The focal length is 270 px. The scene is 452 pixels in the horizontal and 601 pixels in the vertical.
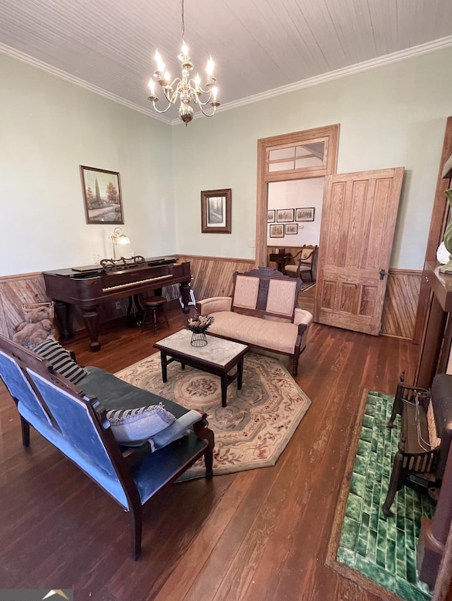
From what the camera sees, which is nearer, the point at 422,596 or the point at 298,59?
the point at 422,596

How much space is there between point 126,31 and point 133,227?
2.53 m

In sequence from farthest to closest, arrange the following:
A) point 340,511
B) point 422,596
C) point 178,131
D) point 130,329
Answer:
point 178,131
point 130,329
point 340,511
point 422,596

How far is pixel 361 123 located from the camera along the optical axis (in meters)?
3.45

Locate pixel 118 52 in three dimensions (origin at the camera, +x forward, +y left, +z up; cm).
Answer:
(291, 121, 281)

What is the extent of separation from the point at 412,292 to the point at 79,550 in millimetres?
4082

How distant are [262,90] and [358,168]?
1.87 meters

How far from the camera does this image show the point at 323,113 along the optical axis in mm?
3651

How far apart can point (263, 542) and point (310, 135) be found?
446cm

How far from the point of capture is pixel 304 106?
148 inches

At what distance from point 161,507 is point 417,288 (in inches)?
146

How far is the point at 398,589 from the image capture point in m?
1.19

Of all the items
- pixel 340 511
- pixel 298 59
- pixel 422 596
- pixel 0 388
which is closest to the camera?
pixel 422 596

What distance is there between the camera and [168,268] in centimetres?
429

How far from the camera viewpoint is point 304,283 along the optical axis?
7009mm

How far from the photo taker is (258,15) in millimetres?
2422

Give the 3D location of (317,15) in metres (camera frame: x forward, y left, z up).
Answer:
(2.45, -0.87, 2.69)

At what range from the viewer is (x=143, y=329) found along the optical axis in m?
4.03

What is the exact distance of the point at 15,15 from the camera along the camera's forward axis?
92.6 inches

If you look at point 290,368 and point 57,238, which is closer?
point 290,368

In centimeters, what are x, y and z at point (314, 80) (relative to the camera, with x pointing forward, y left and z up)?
(357, -121, 301)

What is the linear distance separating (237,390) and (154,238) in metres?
3.53

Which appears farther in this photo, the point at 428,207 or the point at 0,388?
the point at 428,207
